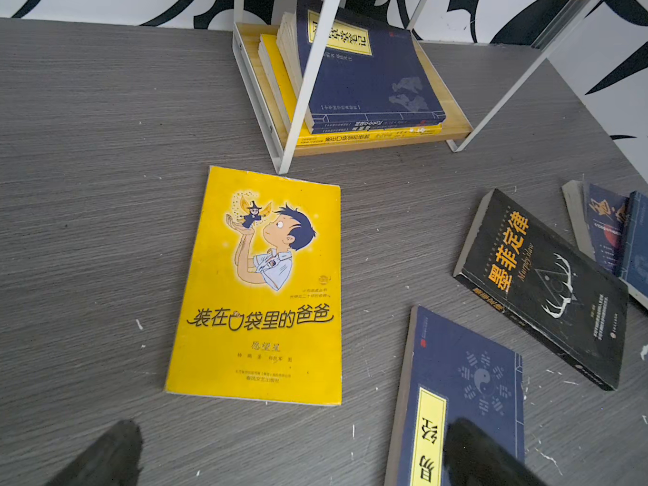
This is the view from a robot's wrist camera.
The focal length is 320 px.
Q: If the yellow cartoon book at (x=257, y=285) drifted to the right in the image and the navy book at (x=366, y=73) didn't move, would the two get closer horizontally?
A: yes
Q: From the camera's view, would pushing the navy book at (x=366, y=73) on its right side make it slide toward the yellow cartoon book at (x=257, y=285)?
A: yes
Q: Which of the navy book at (x=366, y=73) or the yellow cartoon book at (x=257, y=285) would a wiper moving upward from the image's bottom border reach sooner?
A: the yellow cartoon book
